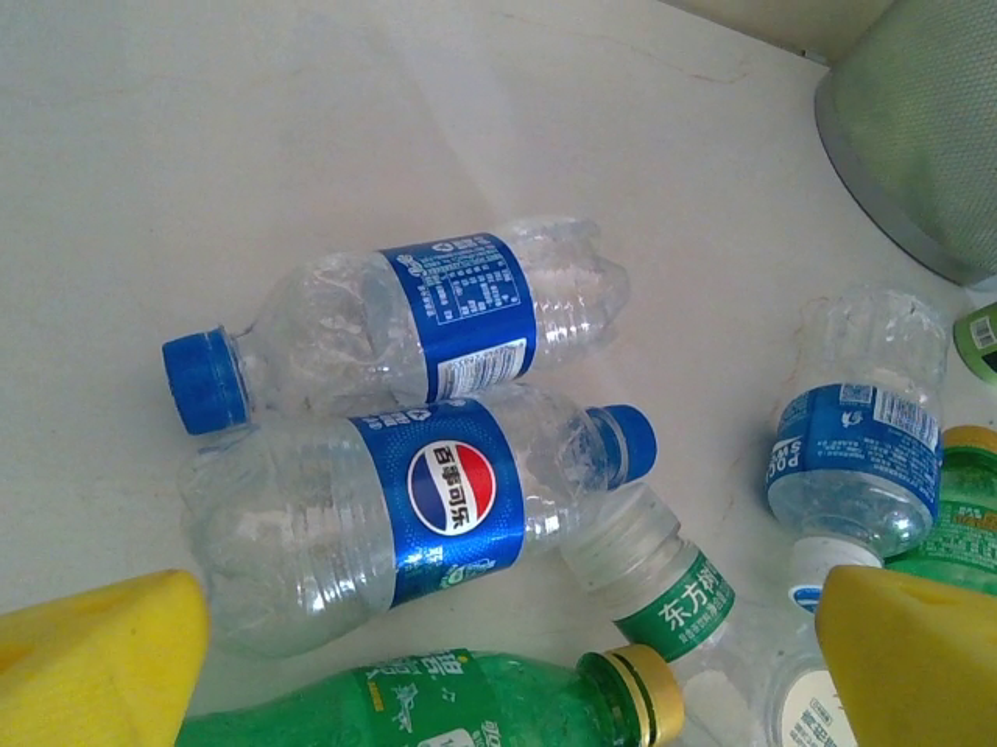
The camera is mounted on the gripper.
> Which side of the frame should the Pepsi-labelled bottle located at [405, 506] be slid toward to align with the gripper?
right
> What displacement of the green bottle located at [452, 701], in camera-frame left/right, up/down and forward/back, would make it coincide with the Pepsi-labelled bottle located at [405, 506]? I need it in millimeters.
13 mm left; 46 mm up; 12 mm forward
